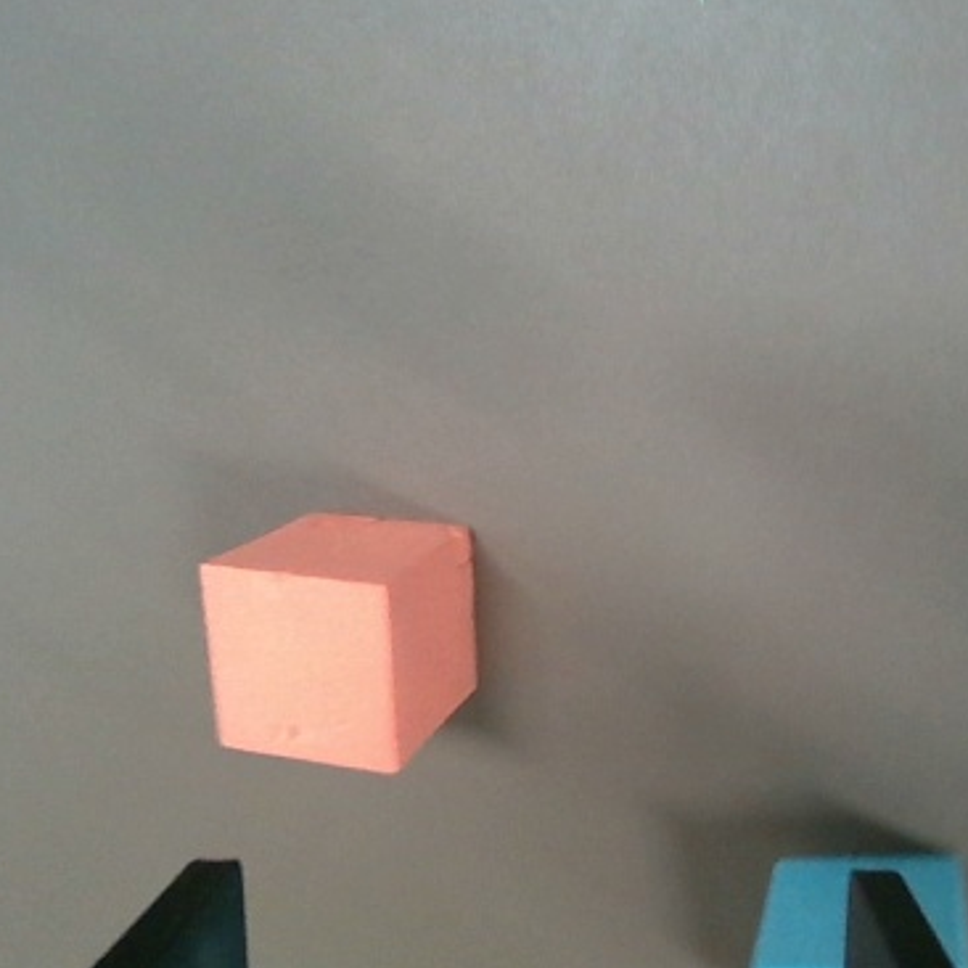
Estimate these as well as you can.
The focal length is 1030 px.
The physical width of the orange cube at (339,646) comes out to 3.4 in.
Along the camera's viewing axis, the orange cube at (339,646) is 11.5 in out.
